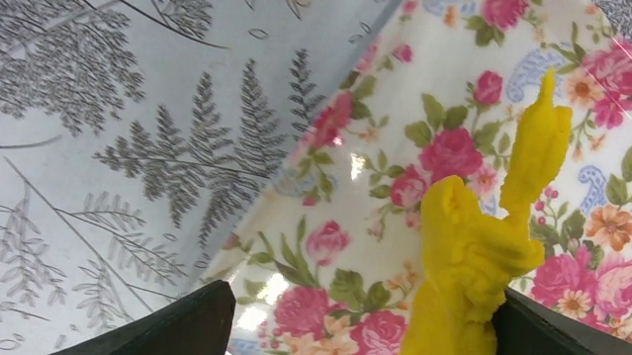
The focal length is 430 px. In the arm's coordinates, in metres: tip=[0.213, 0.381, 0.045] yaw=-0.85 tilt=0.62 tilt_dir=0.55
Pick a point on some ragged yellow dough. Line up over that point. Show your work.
Ragged yellow dough: pixel (482, 251)
Where the gripper would land: (345, 257)
Error right in the image ≈ 0.036 m
Error up in the image ≈ 0.019 m
Image right, in the arm's axes = (cos(yaw), sin(yaw)) = (cos(-0.85), sin(-0.85)) = (0.660, -0.751)
Image up, in the arm's axes = (-sin(yaw), cos(yaw)) = (0.751, 0.660)
Move = error right × image right + error up × image up = 0.036 × (0.660, -0.751) + 0.019 × (0.751, 0.660) = (0.038, -0.014) m
New position = tip + move = (0.213, 0.381) + (0.038, -0.014) = (0.251, 0.367) m
Length of the move = √(0.038² + (-0.014)²) = 0.040 m
Lined up to begin with (within 0.02 m)? 0.040 ≥ 0.02, so no
